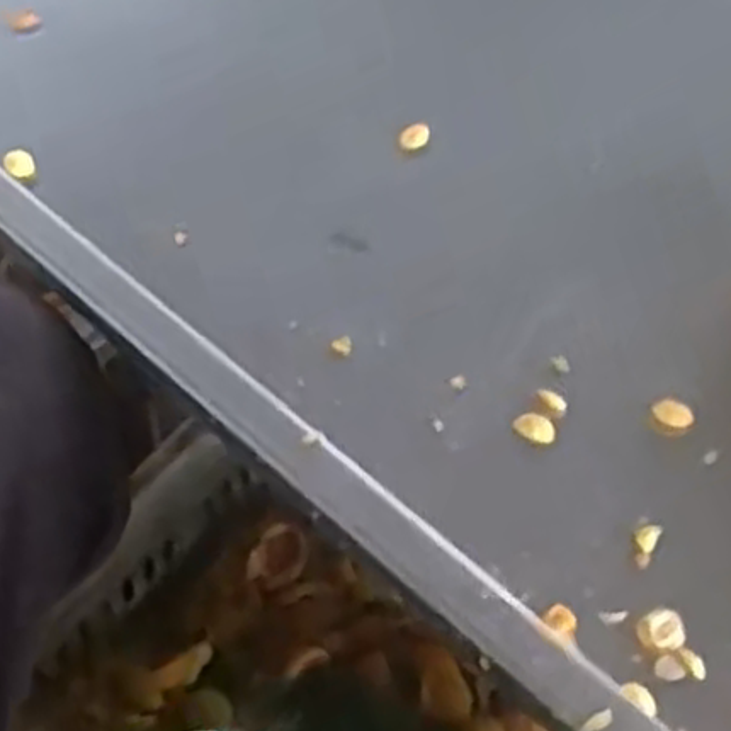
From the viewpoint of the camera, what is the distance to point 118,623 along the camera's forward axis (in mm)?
621

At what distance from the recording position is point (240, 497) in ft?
2.158

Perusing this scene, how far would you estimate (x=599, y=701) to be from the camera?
37.3cm

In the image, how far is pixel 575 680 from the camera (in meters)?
0.378

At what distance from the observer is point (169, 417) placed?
2.038 feet

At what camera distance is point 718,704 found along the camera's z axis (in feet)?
1.423

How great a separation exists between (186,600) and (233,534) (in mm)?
47

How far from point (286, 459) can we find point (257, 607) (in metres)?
0.240

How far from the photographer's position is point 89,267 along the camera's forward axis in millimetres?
481

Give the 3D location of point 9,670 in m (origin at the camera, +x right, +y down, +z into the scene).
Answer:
(-0.189, 0.162, 0.601)

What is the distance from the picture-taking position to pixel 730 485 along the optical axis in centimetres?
49.7

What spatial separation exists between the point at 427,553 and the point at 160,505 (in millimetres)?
265

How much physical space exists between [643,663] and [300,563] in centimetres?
26.5

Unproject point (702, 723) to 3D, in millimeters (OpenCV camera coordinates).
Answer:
(120, 129, 428)

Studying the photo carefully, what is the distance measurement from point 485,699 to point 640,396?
23.1 centimetres

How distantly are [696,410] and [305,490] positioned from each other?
0.194 meters

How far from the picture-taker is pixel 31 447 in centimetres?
59.6

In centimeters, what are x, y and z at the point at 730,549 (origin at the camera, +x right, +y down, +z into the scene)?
(14.2, 7.4, 47.7)
